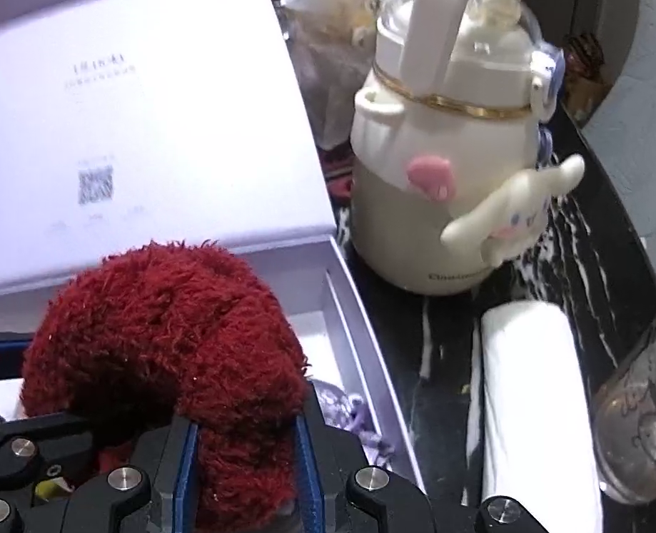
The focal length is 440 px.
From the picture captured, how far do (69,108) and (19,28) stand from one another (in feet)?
0.360

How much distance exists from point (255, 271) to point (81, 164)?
0.348ft

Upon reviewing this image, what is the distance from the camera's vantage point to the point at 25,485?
3.08 inches

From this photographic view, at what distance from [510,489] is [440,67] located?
167 millimetres

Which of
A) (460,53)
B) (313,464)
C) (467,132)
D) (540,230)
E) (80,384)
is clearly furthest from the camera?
(540,230)

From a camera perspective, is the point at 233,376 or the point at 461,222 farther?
the point at 461,222

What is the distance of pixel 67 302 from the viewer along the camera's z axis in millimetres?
104

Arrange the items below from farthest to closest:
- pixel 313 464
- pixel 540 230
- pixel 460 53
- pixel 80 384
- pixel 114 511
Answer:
pixel 540 230 > pixel 460 53 > pixel 80 384 > pixel 313 464 > pixel 114 511

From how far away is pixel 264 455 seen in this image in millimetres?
98

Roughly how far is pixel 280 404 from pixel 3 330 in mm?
181

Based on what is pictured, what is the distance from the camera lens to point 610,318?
24.5 cm

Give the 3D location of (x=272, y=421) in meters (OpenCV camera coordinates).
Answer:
(-0.012, 0.036, 0.097)

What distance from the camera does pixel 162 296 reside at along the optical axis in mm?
102

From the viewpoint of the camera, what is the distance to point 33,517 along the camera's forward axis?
2.30 inches

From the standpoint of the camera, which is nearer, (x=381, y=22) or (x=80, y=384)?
(x=80, y=384)

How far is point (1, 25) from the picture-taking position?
22.1 cm

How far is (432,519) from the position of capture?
6.8cm

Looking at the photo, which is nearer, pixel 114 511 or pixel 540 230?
pixel 114 511

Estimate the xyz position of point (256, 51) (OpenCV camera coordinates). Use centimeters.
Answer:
(-3.7, -12.3, 22.8)

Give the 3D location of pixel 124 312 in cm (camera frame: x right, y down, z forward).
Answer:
(-5.0, 1.2, 10.1)

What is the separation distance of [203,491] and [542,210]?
7.01 inches

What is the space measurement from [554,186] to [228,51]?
18.7cm

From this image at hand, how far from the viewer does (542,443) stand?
162 mm
